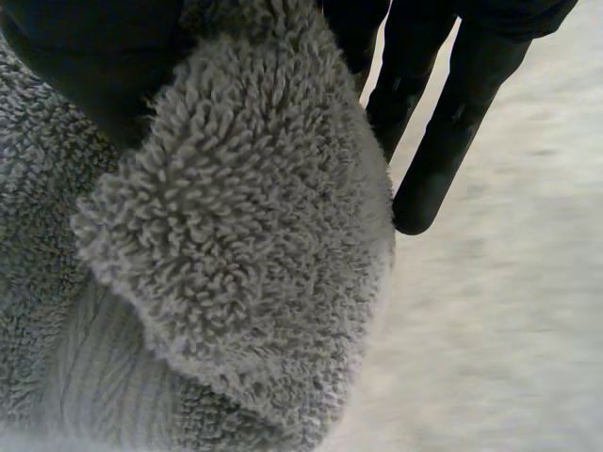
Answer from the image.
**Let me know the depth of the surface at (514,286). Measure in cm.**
50.3 centimeters

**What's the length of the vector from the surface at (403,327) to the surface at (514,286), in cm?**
16.0 centimeters

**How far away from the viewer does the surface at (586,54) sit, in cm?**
56.7 centimeters

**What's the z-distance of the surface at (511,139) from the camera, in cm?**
56.1 centimeters

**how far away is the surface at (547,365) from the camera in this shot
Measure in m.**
0.467 meters

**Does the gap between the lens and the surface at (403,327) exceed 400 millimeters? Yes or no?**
yes

